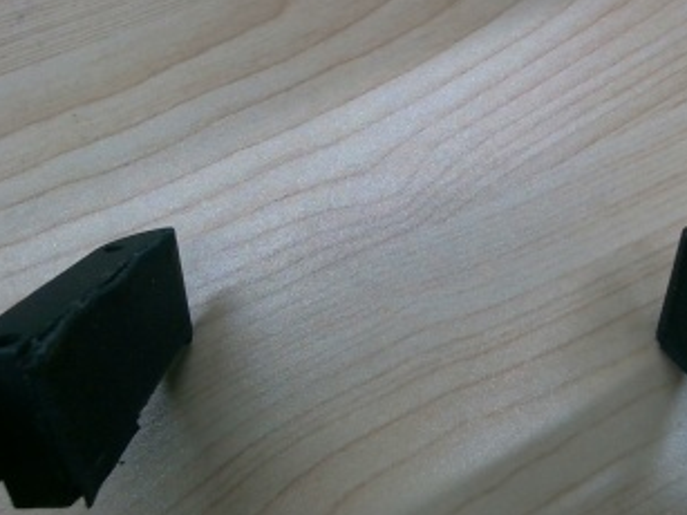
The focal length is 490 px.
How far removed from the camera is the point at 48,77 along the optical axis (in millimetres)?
127

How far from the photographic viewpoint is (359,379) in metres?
0.093

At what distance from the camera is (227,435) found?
91 mm

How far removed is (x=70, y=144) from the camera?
118mm

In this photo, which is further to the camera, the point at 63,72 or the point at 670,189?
the point at 63,72

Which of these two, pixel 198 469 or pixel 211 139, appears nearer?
pixel 198 469

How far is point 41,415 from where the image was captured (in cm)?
5.7

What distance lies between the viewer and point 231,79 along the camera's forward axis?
0.402ft

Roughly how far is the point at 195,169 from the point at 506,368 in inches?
3.14

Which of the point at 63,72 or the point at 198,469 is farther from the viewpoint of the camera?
the point at 63,72

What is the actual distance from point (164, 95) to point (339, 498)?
9.9 centimetres

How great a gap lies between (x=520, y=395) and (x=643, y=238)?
4.4 cm

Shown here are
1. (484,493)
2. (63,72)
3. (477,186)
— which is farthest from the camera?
(63,72)

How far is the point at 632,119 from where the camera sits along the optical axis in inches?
4.33

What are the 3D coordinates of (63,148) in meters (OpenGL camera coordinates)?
(-0.064, 0.025, -0.118)

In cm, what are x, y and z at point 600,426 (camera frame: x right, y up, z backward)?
(4.8, -3.1, -8.5)

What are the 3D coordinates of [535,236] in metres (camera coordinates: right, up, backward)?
(0.041, 0.005, -0.101)

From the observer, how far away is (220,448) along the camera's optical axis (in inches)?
3.55

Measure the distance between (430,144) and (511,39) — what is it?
0.040 m

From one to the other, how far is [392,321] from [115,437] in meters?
0.051

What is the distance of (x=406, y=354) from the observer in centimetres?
9.4

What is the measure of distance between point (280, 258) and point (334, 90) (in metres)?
0.045

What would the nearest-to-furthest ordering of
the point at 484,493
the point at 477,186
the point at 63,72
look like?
the point at 484,493 → the point at 477,186 → the point at 63,72
